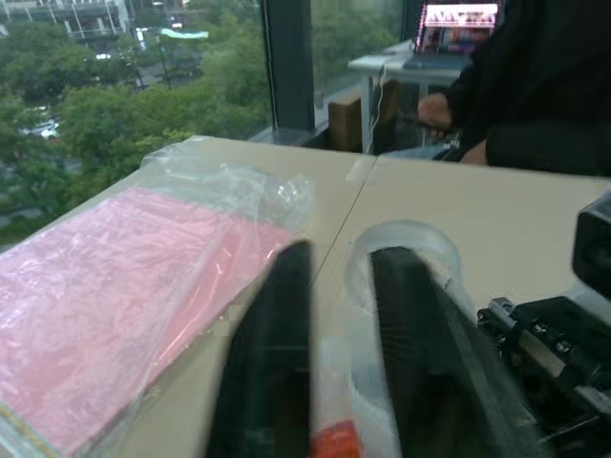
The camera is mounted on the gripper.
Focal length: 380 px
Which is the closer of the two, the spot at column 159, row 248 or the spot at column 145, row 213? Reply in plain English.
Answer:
The spot at column 159, row 248 is closer to the camera.
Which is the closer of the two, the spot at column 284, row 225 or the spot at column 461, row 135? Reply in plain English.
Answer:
The spot at column 284, row 225 is closer to the camera.
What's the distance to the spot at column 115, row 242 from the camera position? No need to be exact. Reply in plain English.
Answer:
It's roughly 41 centimeters from the lens.
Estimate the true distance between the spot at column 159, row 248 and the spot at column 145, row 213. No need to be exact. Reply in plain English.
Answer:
roughly 8 centimeters
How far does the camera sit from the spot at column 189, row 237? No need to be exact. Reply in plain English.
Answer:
It's about 41 centimeters away.
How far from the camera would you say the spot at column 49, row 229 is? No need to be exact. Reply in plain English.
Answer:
It's roughly 44 centimeters from the lens.
